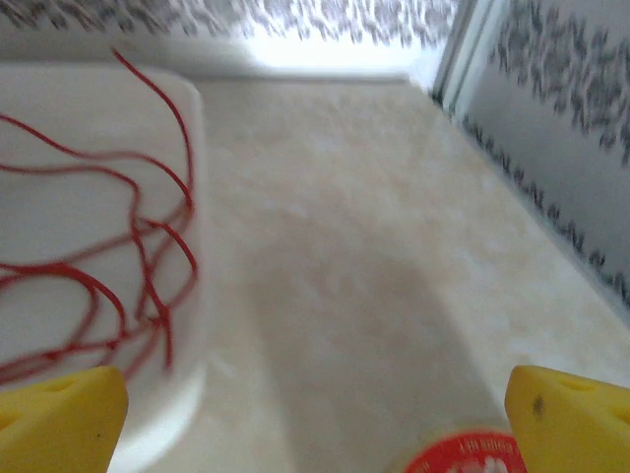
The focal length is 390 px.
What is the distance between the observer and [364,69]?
45.8 cm

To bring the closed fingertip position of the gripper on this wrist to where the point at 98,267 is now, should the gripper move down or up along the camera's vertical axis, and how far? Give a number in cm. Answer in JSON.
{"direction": "up", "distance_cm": 2.0}

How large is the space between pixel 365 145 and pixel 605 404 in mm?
296

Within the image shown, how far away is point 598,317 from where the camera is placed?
0.763 ft

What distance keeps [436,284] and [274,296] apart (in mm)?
99

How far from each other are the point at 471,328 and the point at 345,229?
10.0cm

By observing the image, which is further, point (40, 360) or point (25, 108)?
point (25, 108)

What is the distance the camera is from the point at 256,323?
0.670 ft

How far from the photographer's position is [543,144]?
0.371 m

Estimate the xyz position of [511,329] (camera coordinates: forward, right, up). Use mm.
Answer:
(219, 112, -51)

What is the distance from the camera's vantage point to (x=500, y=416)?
0.183m

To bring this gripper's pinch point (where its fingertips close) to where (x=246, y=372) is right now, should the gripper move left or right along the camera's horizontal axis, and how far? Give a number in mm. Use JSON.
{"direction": "left", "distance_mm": 33}

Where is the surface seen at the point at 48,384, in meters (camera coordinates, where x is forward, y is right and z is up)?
(0.079, -0.055, -0.030)

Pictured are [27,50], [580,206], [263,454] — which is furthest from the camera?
[27,50]

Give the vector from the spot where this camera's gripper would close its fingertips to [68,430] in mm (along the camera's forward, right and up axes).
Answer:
(-21, -47, -1)

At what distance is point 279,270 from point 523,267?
0.532 feet

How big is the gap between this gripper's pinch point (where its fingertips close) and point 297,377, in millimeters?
98

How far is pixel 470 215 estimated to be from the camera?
290 millimetres

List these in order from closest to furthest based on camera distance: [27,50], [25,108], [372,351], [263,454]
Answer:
1. [263,454]
2. [372,351]
3. [25,108]
4. [27,50]

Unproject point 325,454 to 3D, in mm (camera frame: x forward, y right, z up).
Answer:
(163, 4, -90)

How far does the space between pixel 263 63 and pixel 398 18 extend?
0.157m

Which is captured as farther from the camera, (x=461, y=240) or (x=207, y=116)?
(x=207, y=116)

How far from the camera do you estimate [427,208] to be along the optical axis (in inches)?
11.41

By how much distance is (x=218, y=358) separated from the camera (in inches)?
7.41

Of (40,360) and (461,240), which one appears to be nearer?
(40,360)

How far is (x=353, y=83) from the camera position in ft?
1.447

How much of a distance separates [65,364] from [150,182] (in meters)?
0.133
